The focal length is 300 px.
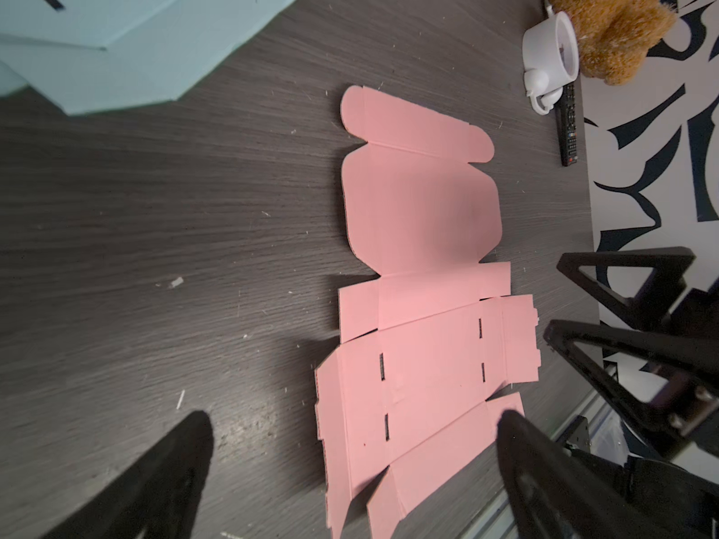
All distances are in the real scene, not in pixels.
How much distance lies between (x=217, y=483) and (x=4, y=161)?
6.80 inches

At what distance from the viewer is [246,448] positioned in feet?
0.579

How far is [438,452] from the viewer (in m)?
0.278

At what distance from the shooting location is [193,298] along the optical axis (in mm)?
159

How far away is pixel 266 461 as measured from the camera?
0.184 meters

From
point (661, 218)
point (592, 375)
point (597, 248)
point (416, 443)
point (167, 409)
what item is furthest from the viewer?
point (597, 248)

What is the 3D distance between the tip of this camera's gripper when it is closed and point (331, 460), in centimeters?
11.9

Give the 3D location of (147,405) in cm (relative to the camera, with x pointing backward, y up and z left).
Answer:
(-14.6, -6.2, 10.5)

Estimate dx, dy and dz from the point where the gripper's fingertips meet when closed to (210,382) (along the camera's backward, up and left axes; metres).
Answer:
(-0.068, -0.010, 0.078)

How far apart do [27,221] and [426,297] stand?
25.7 cm

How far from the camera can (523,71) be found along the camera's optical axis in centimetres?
42.6

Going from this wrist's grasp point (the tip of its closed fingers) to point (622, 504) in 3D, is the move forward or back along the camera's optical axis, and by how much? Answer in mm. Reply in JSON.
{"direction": "back", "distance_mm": 33}

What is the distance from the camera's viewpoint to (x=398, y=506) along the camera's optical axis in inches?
9.39

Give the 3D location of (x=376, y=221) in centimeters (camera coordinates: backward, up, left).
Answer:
(-24.2, 3.7, -1.4)

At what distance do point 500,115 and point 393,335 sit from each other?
0.303 meters

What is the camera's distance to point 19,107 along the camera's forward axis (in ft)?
0.389

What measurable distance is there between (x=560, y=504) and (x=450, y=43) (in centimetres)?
37.2

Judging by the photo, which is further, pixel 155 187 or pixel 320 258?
pixel 320 258

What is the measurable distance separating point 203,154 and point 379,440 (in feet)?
0.725

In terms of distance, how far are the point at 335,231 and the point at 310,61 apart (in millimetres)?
114

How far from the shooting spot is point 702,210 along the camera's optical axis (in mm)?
527

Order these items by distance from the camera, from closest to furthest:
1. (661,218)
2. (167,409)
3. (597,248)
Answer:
(167,409) → (661,218) → (597,248)

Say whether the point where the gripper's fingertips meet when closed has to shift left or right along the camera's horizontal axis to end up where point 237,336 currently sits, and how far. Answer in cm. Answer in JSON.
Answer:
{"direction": "left", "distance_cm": 6.7}

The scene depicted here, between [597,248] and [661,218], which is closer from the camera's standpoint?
[661,218]

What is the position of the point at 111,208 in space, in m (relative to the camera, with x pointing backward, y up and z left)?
(-0.138, 0.028, 0.118)

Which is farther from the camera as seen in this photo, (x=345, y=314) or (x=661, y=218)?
(x=661, y=218)

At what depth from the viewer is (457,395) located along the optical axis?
301 millimetres
